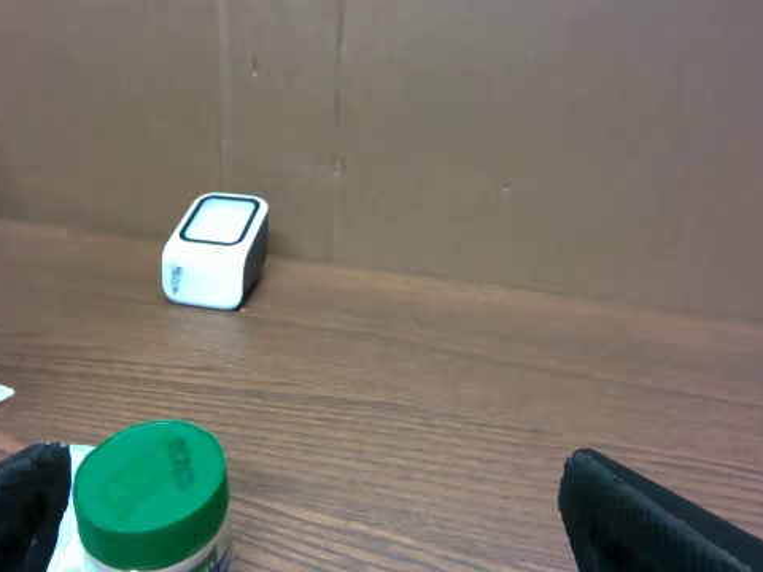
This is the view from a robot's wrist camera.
Would turning the camera to the right make the green-lidded round jar drift toward the edge of the frame?
yes
To measure how far the green-lidded round jar is from the gripper, holding the tape's zero end at the green-lidded round jar, which way would the tape run as seen from the camera, right or left?
right
